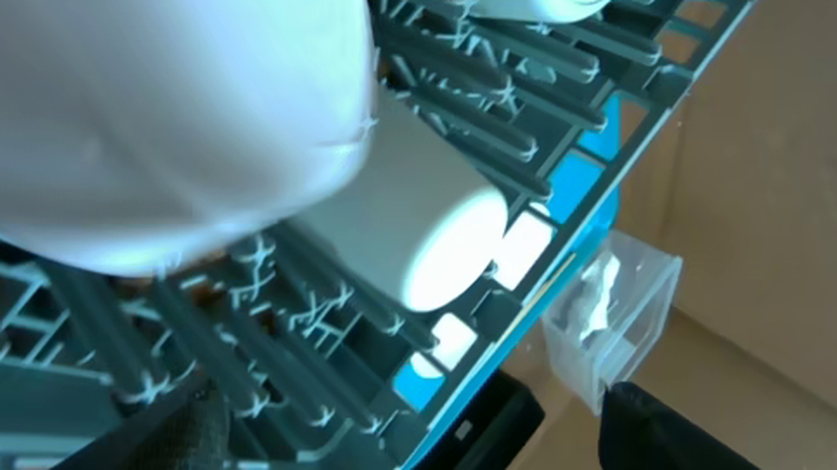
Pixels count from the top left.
Q1. What forward distance along the tool axis separates the fingertips from the dishwasher rack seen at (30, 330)?
A1. 10.5 cm

Q2. The gripper must shift which way to line up with the dishwasher rack, left or right?
A2. left

